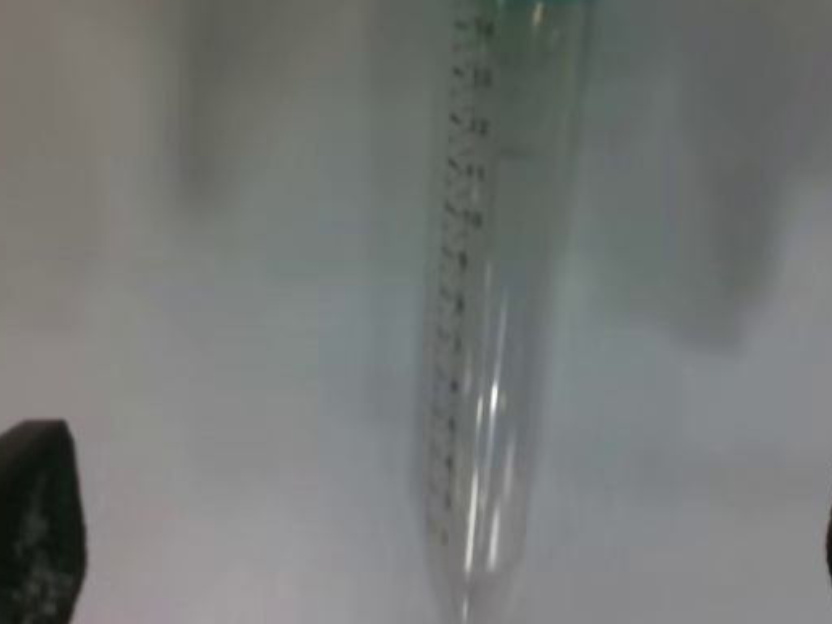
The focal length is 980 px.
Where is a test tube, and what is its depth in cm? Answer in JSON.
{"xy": [506, 283], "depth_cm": 15.0}
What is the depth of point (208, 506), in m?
0.162
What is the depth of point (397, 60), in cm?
14.1
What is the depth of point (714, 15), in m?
0.139
